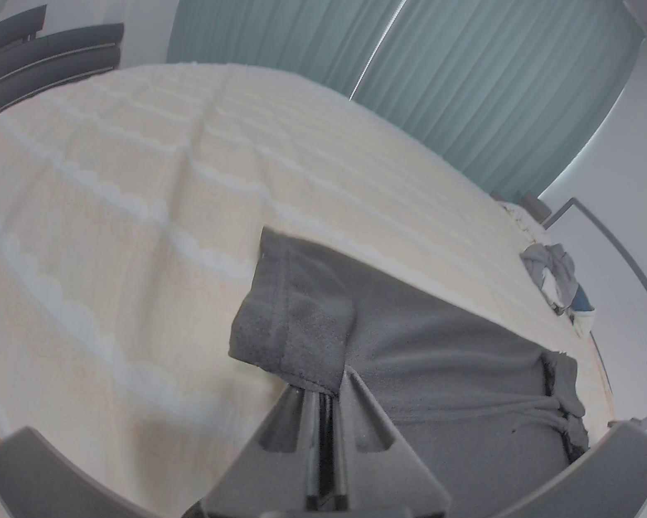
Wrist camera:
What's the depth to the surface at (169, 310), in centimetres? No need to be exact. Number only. 9
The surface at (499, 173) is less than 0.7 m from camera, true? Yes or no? no
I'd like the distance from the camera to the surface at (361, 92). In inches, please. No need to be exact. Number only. 47
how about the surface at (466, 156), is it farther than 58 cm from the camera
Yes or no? yes
